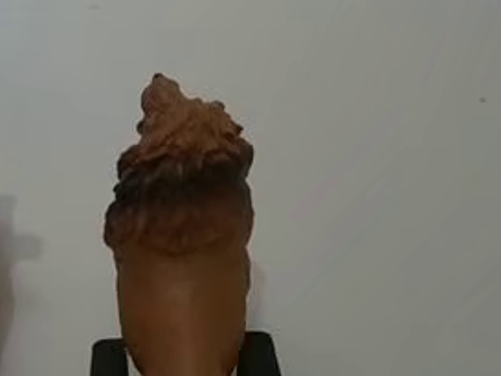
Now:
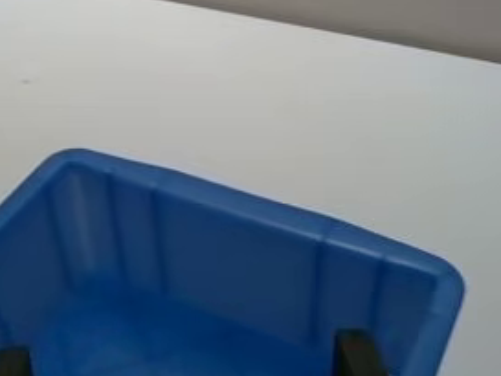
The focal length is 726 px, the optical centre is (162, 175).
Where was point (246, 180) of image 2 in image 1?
out of view
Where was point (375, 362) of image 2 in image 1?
on the gripper
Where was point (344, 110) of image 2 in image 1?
out of view
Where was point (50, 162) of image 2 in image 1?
out of view
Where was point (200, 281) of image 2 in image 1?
out of view
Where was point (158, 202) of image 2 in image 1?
out of view
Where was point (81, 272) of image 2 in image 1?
out of view
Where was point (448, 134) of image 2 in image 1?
out of view
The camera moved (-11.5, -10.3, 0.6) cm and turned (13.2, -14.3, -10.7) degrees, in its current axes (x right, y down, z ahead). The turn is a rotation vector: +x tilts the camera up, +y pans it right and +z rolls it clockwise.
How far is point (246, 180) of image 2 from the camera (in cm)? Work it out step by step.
In image 1: out of view, so can't triangulate
Depth by eye ~ 40.9 cm
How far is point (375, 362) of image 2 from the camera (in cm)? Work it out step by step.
In image 1: it moves with the camera, so can't triangulate
Depth by eye ~ 16.2 cm
